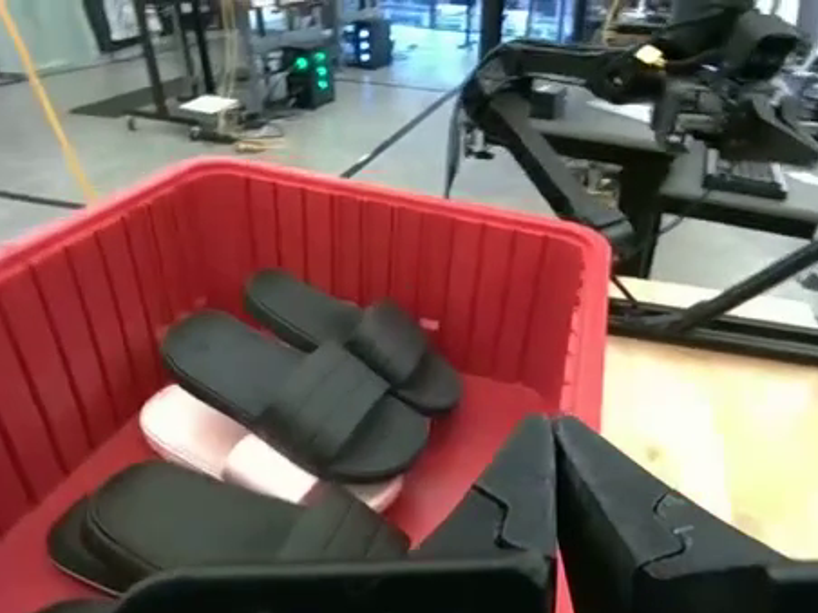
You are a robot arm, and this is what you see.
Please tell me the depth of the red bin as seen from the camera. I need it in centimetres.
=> 44.9 centimeters
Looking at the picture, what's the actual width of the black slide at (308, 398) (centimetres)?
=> 9.3 centimeters
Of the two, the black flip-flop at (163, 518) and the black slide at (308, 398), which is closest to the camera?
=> the black flip-flop
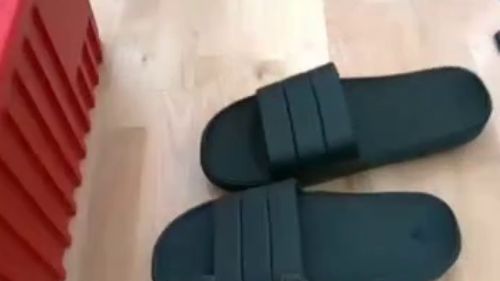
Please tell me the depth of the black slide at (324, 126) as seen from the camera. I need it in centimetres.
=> 38.1 centimeters
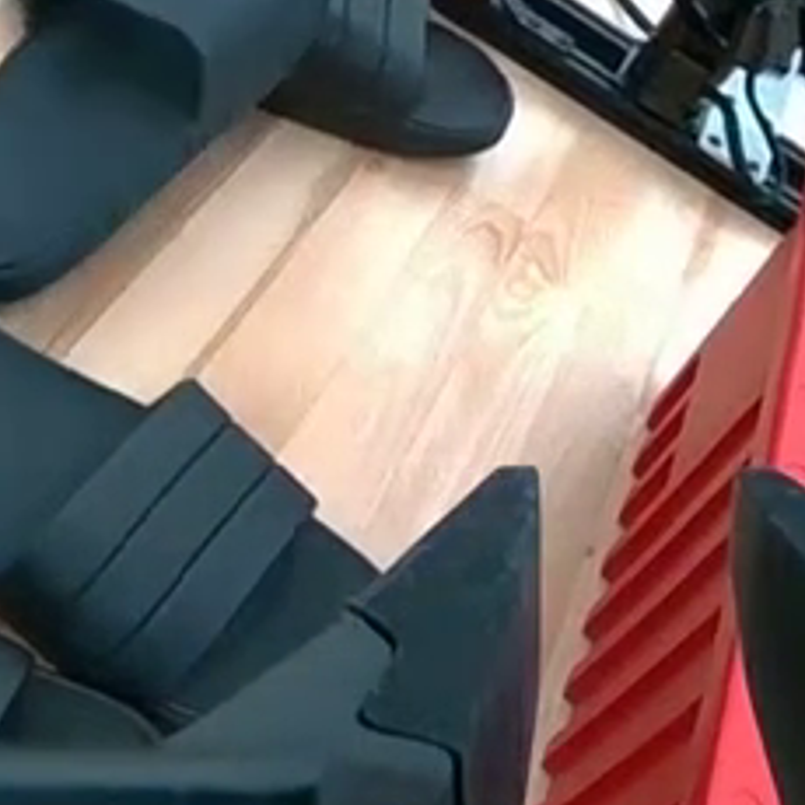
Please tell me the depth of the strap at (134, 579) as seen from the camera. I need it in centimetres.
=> 36.3 centimeters
